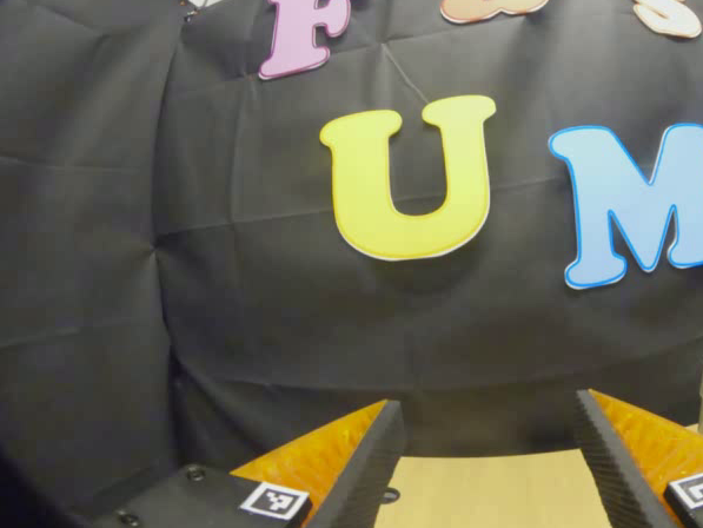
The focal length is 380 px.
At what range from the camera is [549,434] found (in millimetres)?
606

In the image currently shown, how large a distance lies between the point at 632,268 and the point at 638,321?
0.118m

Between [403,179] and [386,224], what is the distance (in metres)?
0.097

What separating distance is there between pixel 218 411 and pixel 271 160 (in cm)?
69.4

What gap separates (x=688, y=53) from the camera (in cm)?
39.1

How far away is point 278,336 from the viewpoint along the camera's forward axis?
773mm

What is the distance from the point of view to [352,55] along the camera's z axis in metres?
0.681

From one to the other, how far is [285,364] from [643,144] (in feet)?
2.865

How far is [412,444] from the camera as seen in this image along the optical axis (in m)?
0.702

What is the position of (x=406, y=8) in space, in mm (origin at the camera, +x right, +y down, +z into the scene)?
(70, -616, 635)

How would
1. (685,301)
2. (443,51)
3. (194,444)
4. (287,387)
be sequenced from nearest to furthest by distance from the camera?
(685,301) < (443,51) < (287,387) < (194,444)

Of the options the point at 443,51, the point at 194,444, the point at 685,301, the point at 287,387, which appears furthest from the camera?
the point at 194,444

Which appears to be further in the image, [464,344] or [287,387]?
[287,387]

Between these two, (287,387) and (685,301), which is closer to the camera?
(685,301)

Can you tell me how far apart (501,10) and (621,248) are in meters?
0.601

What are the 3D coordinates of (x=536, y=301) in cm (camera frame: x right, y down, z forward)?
(31.7, 7.9, 59.6)

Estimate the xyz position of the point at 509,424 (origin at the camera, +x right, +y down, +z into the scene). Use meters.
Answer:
(0.280, 0.367, 0.631)

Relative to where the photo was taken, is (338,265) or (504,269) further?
(338,265)

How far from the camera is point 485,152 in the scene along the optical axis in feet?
1.991

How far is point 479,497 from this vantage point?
1.659ft

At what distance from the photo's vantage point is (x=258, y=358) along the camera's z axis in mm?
799

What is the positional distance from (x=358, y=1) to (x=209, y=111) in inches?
17.77

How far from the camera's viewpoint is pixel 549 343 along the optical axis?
1.947 ft
